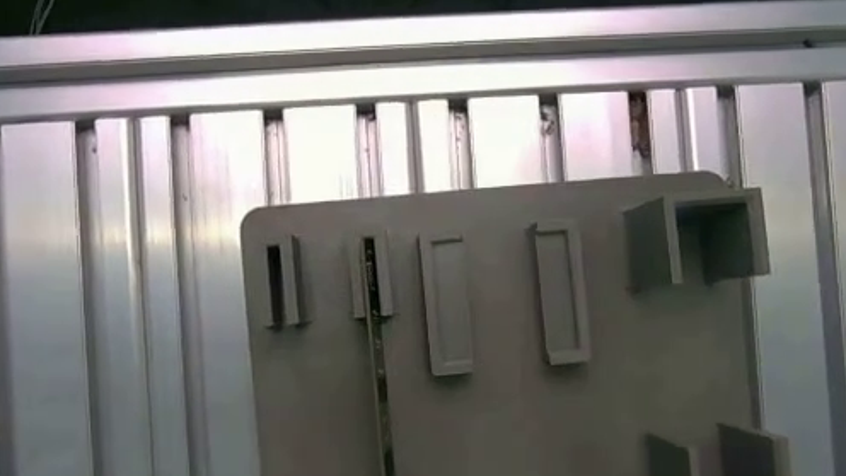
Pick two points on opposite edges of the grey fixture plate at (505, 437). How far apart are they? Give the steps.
Physical span: about 20.7 cm
Opposite edges: (261, 459), (752, 419)
Span in the image = sqrt((752 - 261)^2 + (459 - 419)^2) = 493 px
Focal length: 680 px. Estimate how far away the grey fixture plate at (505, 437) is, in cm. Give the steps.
Distance = focal length * physical span / span in the image = 680 * 20.7 / 493 = 28.6 cm
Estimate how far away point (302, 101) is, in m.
0.290
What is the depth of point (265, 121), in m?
0.294
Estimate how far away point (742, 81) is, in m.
0.298
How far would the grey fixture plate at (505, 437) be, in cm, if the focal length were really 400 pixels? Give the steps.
Distance = focal length * physical span / span in the image = 400 * 20.7 / 493 = 16.8 cm
